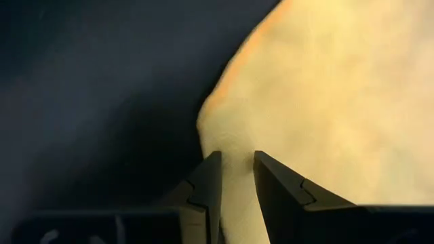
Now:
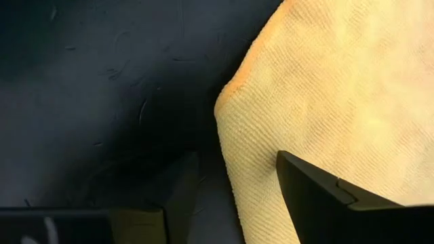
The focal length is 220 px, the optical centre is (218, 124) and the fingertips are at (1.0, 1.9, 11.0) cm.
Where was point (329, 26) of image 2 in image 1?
[303, 44]
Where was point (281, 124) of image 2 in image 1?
[258, 129]
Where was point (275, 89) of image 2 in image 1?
[254, 99]
